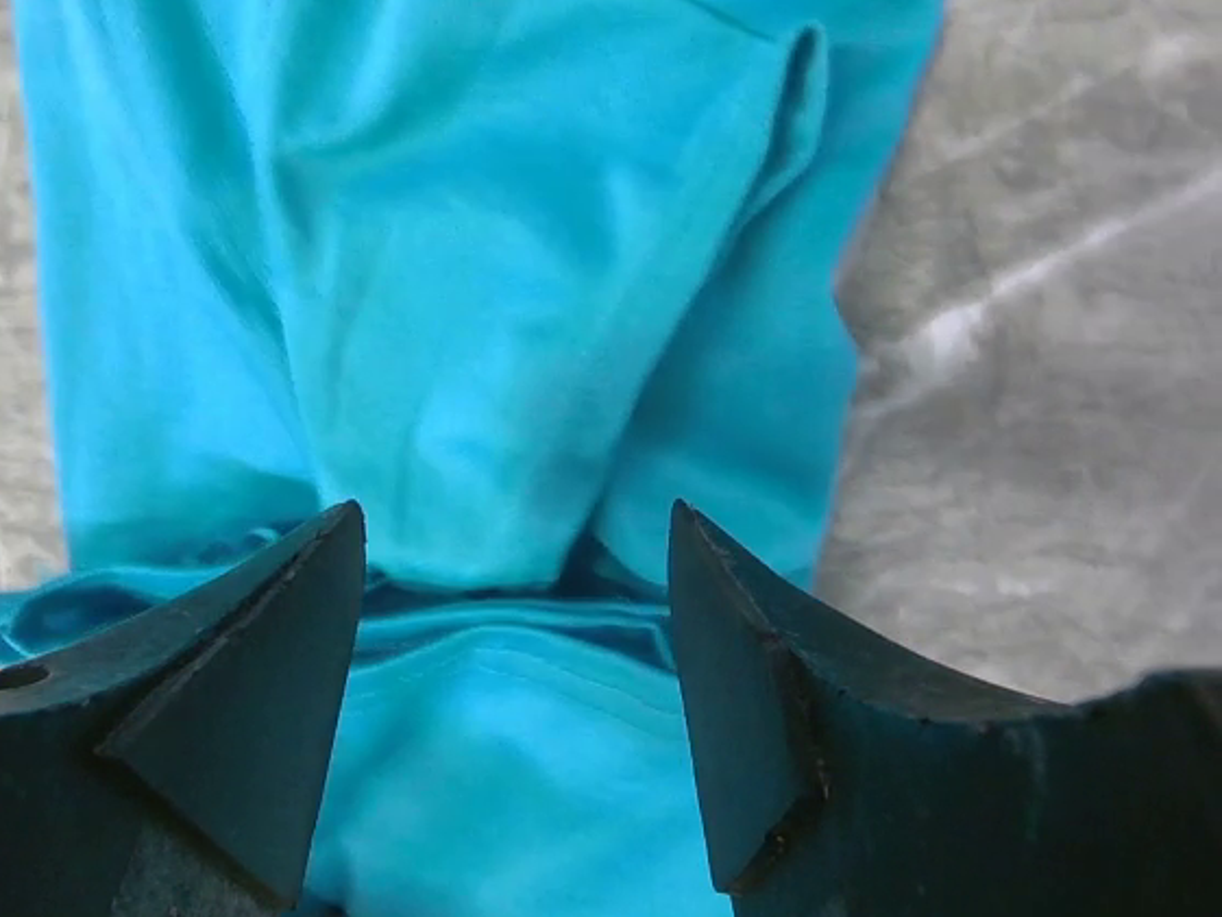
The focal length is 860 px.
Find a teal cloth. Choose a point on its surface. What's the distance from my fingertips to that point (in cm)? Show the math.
Where the fingertips would meet: pixel (511, 527), depth ≈ 14.9 cm
Teal cloth: pixel (449, 212), depth ≈ 19.6 cm
Forward = object depth − fingertip depth = 19.6 − 14.9 = 4.7 cm
Right of the fingertips ≈ -1.6 cm
Down from the fingertips ≈ -6.6 cm
Total distance = √(forward² + right² + down²) = √(4.7² + (-1.6)² + (-6.6)²) = 8.3 cm
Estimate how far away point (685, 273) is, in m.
0.18
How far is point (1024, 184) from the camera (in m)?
0.18
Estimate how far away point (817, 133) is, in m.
0.18
